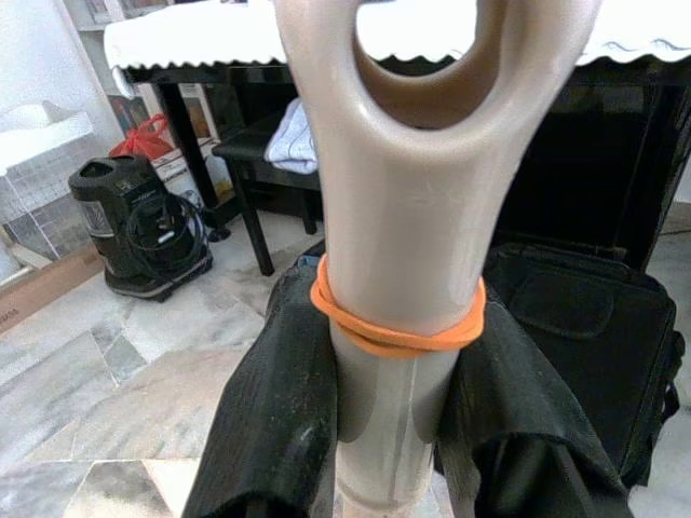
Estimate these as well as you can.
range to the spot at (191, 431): 101 centimetres
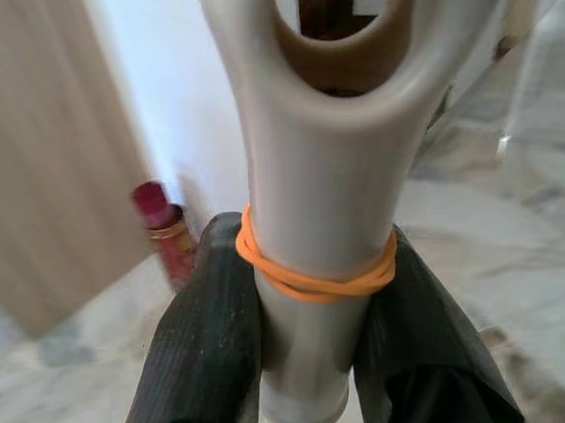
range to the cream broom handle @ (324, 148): 7 centimetres
